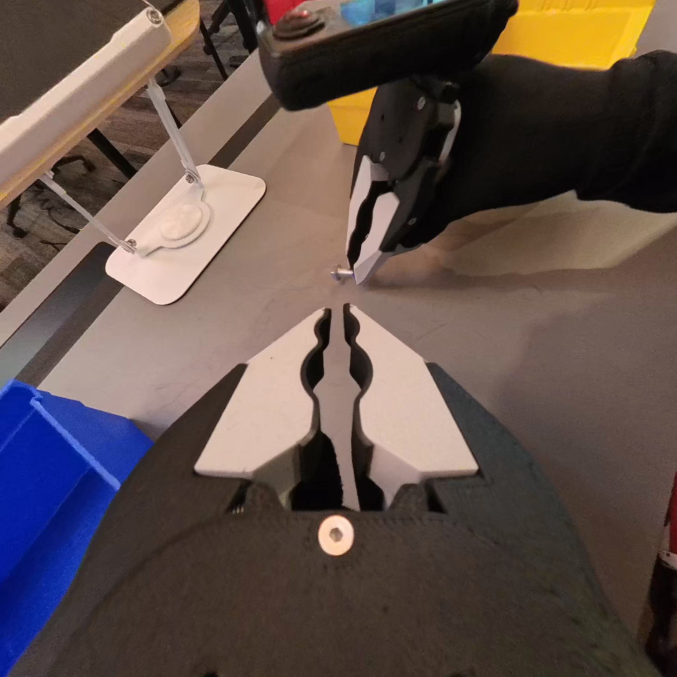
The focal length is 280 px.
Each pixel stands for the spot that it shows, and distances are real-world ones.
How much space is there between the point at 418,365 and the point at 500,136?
0.565 ft

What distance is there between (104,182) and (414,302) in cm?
254.0

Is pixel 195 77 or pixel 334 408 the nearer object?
pixel 334 408

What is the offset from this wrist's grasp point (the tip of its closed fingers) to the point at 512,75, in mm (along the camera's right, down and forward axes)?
(101, -137, 13)

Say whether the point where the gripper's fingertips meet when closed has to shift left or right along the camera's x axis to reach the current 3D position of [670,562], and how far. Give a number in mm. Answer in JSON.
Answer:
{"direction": "right", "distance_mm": 209}

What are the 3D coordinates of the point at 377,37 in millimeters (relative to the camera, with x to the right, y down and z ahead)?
(18, -136, 128)

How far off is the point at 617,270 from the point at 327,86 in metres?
0.282

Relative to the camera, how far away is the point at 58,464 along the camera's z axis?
0.264 meters

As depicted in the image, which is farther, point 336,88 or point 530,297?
point 530,297

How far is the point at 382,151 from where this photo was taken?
0.197 m

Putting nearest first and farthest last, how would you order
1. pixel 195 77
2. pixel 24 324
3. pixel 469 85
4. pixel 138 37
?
pixel 469 85 < pixel 138 37 < pixel 24 324 < pixel 195 77

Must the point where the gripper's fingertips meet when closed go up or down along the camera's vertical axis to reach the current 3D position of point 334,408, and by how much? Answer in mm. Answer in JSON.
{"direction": "down", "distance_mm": 80}

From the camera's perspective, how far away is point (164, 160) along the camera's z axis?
49.7 cm

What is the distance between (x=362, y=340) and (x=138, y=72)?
1.156 ft

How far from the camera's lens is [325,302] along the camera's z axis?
0.306m

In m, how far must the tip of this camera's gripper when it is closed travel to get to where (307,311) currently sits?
0.160

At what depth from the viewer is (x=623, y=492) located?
19.2cm

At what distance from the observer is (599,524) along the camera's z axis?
18.8 centimetres

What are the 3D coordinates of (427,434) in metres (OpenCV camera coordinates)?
(0.022, 0.024, 0.071)

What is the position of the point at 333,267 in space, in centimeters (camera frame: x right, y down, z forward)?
(-0.5, -7.7, 30.9)

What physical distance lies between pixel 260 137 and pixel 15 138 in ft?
1.054

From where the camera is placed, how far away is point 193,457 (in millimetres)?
66

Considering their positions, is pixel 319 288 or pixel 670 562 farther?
pixel 319 288

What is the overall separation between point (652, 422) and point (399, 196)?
0.791ft

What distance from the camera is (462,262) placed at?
28.8 centimetres

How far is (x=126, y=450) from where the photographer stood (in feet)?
0.721

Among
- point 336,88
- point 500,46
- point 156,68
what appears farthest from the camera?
point 500,46
